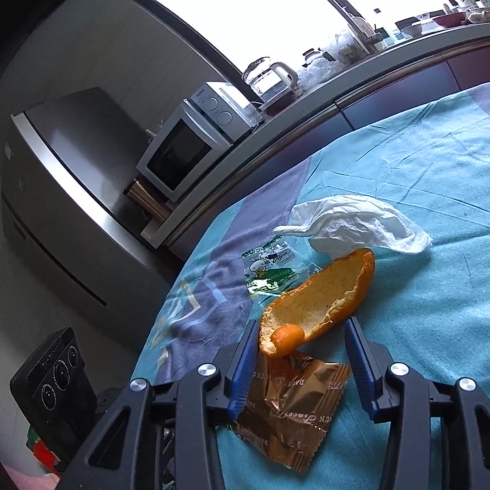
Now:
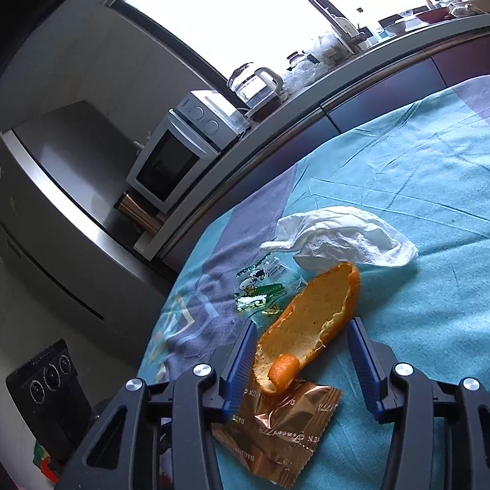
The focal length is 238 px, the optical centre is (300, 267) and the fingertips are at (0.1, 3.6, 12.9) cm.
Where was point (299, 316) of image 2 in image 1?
[312, 296]
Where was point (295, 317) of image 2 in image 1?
[308, 296]
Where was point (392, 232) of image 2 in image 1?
[406, 222]
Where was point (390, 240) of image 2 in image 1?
[405, 229]
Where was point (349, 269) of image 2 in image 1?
[365, 251]
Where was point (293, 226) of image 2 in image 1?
[308, 212]
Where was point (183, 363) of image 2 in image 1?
[187, 347]
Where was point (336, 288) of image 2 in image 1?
[352, 274]
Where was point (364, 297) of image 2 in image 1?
[378, 283]
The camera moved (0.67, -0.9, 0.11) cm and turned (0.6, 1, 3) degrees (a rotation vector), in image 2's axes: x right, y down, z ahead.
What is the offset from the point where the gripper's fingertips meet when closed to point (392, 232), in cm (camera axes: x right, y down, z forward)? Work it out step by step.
Same point in image 1: (406, 222)
Lens distortion: too large to triangulate
Depth by eye ~ 13.9 cm
Right of the camera ~ 5.7 cm
Down from the camera ~ -2.2 cm
From the fingertips = (right, down, depth) - fingertips = (5.7, -2.2, 13.9) - (0.1, 3.6, 12.9) = (5.6, -5.8, 1.0) cm
Would closing now pinch that exact spot? no
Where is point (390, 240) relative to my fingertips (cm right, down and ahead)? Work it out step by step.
Same point in image 1: (405, 229)
Lens distortion: too large to triangulate
Depth by eye ~ 13.5 cm
Right of the camera ~ 5.4 cm
Down from the camera ~ -1.6 cm
From the fingertips = (right, down, depth) - fingertips = (5.4, -1.6, 13.5) - (0.1, 3.6, 12.9) = (5.3, -5.2, 0.6) cm
Would closing now pinch that exact spot? no
